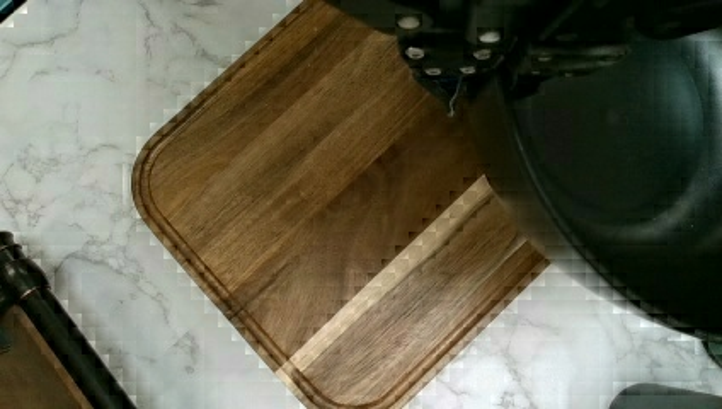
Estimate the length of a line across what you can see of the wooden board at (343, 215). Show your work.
Real size ≈ 31.8 cm
Edges: (220, 78), (462, 346)
Size in pixels = sqrt((462 - 220)^2 + (346 - 78)^2) = 361 px
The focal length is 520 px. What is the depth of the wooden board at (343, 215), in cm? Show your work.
Depth = focal length * real size / size in pixels = 520 * 31.8 / 361 = 45.8 cm
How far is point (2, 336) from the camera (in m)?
0.399
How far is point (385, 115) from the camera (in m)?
0.464
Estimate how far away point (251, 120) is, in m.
0.469
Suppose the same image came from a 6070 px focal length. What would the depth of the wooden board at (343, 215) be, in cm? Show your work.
Depth = focal length * real size / size in pixels = 6070 * 31.8 / 361 = 534.7 cm
